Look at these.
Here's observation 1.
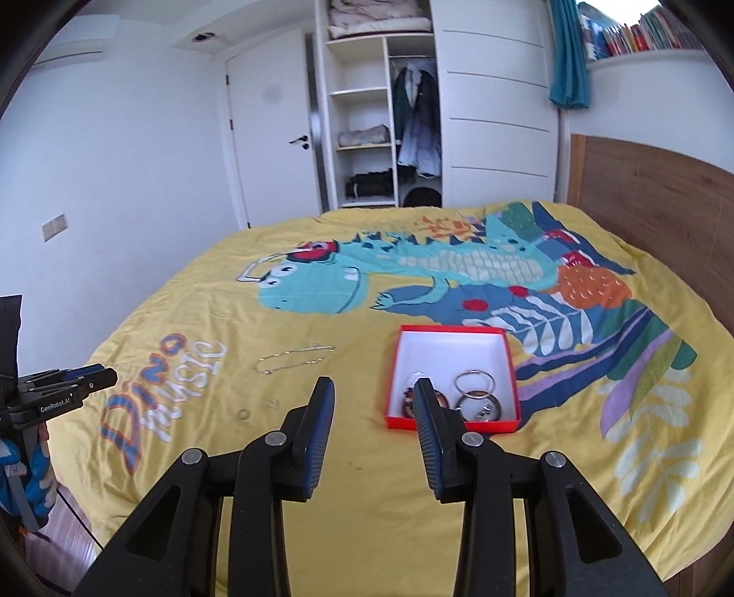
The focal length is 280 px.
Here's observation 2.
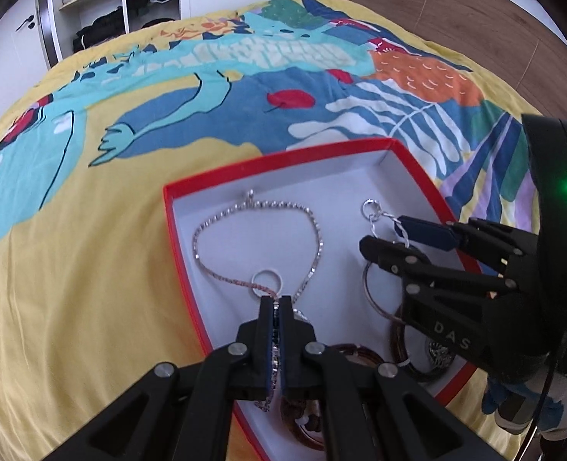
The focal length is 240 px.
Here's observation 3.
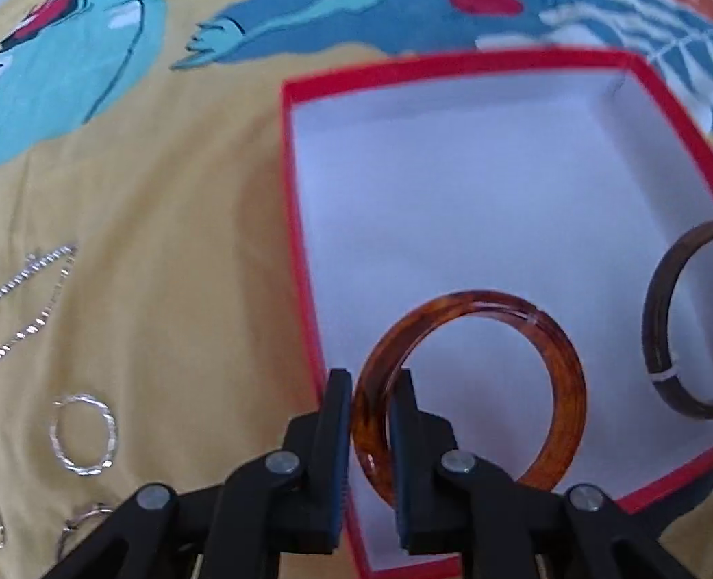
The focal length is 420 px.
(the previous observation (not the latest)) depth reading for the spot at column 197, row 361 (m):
0.12
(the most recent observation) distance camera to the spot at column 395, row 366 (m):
0.11
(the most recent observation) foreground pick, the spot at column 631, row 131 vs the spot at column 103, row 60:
spot at column 631, row 131
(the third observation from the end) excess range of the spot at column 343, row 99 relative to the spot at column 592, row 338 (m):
1.01
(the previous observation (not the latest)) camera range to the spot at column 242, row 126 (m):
0.22
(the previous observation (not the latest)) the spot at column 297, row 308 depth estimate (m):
0.15
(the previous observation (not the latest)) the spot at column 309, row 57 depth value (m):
0.37
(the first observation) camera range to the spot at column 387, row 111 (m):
1.70
